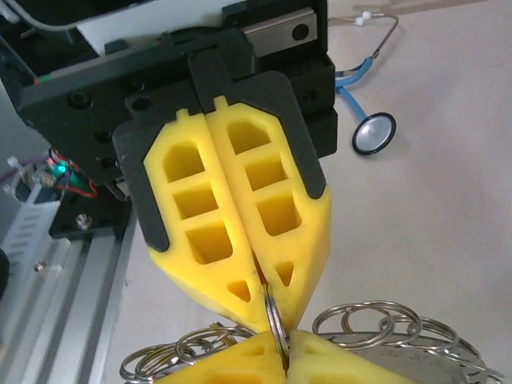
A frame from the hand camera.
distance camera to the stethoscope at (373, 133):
341 mm.
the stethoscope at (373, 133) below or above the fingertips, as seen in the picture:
Above.
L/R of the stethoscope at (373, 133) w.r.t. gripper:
Right.
